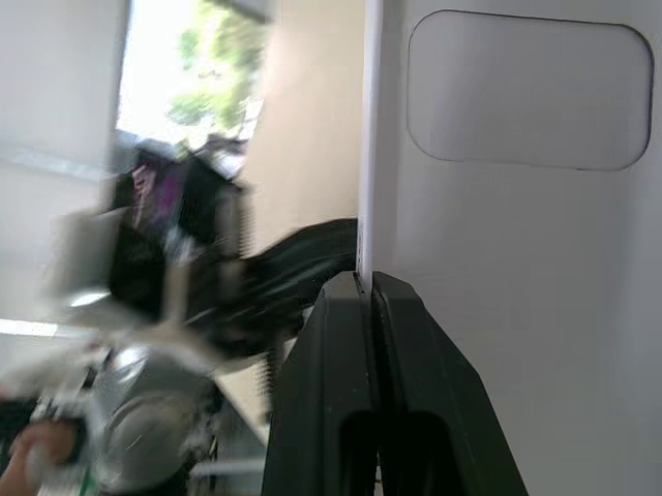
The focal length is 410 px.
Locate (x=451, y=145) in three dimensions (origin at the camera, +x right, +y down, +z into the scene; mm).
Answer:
(33, -27, 108)

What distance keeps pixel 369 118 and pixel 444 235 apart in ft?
0.117

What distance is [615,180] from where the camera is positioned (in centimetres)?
11.3

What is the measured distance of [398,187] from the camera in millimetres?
107

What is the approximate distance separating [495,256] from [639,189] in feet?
0.156

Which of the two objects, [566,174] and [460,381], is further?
[566,174]

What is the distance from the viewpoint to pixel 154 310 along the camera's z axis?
159mm

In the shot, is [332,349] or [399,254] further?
[399,254]

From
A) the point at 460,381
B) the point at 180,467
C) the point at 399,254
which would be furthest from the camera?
the point at 180,467

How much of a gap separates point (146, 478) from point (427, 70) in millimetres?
278

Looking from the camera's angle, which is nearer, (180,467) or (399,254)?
(399,254)

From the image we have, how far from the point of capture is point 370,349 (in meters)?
0.070

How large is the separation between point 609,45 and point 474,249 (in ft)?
0.230

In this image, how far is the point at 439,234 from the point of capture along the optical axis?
0.107 m

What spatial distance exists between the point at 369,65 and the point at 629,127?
78mm

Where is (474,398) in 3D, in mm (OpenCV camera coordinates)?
(22, 23, 61)

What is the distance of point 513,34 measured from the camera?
109mm

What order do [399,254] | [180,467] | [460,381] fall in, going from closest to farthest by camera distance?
1. [460,381]
2. [399,254]
3. [180,467]

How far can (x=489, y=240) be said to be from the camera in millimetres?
107

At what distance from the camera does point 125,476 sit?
0.248 m

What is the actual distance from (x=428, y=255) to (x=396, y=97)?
42 mm

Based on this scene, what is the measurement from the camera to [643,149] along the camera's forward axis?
0.114m

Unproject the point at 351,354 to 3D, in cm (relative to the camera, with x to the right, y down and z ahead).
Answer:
(0.4, 1.7, 6.5)
